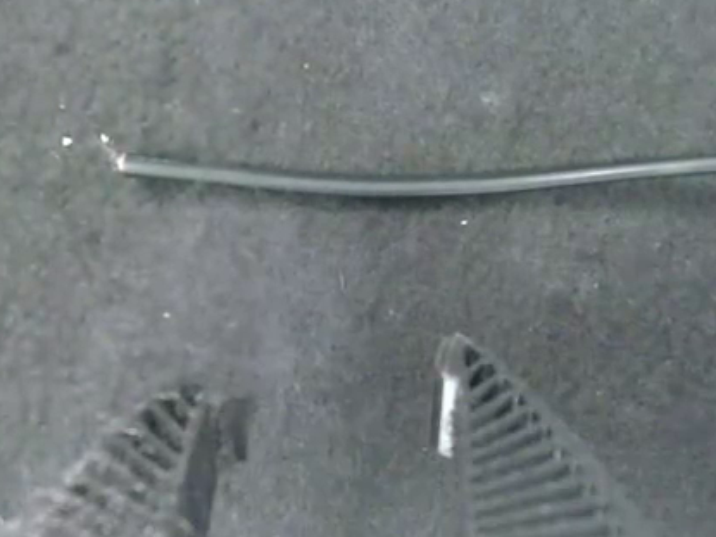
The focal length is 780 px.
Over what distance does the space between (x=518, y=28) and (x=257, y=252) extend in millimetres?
70

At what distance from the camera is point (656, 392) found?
0.520 feet

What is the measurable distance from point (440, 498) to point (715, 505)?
0.05 metres

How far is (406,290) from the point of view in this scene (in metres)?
0.16

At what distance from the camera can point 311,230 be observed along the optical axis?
6.32 inches

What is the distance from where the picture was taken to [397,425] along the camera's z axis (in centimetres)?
15.9

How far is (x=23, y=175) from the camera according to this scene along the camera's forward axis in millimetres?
161

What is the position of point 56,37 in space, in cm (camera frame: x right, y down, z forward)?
(-6.3, -4.8, 16.1)

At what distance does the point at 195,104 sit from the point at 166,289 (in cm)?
3.9

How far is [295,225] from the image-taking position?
0.16 meters

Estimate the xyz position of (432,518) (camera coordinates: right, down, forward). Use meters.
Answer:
(0.015, 0.050, 0.159)

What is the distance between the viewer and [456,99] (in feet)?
0.53

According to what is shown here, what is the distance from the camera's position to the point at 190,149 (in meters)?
0.16

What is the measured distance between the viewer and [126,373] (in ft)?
0.53

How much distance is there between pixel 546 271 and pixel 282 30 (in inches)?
2.88

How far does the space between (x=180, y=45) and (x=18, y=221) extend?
50mm

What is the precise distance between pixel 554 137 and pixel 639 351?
4.6 centimetres

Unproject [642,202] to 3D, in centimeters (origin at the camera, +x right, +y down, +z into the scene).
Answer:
(5.6, -1.3, 16.0)
